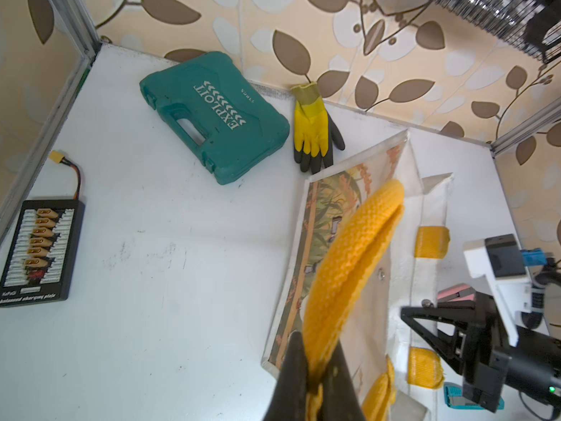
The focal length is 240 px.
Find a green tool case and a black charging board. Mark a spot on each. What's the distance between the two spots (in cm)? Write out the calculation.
Green tool case: pixel (202, 90), depth ≈ 48.0 cm
Black charging board: pixel (37, 271), depth ≈ 33.3 cm
Offset in the image plane ≈ 34.3 cm
Depth offset = 48.0 - 33.3 = 14.7 cm
Total distance = √(offset in the image plane² + depth offset²) = √(34.3² + 14.7²) = 37.3 cm
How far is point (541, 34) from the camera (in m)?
0.363
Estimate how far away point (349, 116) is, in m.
0.660
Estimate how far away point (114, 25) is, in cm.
50.5
